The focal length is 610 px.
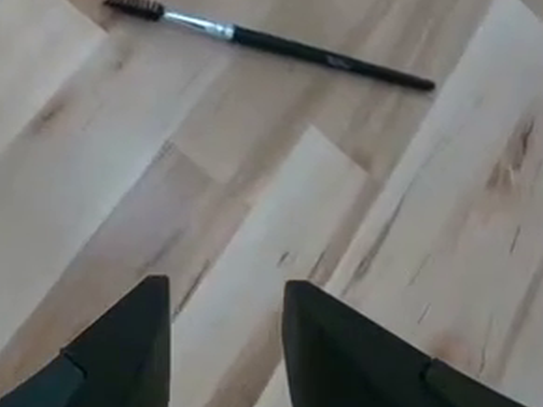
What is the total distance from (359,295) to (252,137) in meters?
0.080

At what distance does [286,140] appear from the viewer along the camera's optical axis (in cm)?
25.8

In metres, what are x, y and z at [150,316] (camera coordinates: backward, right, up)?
(-0.085, -0.017, -0.016)

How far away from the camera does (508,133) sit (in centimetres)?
31.7

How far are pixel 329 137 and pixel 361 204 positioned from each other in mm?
32

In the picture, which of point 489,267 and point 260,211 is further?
point 489,267

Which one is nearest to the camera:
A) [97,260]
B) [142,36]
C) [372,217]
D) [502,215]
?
[97,260]

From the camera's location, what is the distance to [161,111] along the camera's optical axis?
0.234 metres

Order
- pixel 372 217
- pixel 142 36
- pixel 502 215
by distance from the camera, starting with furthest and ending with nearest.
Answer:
pixel 502 215 → pixel 372 217 → pixel 142 36

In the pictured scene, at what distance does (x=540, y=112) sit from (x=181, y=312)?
0.218m

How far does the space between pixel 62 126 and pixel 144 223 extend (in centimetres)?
4.7

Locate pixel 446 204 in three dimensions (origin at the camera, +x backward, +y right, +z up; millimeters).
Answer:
(-291, 79, 0)

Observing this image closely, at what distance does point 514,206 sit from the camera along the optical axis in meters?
0.310

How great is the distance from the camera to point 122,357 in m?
0.071

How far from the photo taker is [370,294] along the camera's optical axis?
263 millimetres

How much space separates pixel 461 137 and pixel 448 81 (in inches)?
1.11

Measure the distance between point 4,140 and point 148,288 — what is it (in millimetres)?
135

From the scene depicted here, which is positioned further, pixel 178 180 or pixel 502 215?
pixel 502 215

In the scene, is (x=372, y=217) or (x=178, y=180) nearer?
(x=178, y=180)

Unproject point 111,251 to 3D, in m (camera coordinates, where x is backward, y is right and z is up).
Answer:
(-0.215, -0.059, -0.017)

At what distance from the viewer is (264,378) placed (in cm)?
23.3

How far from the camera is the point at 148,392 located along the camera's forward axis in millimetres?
71

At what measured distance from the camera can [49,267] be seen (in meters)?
0.204
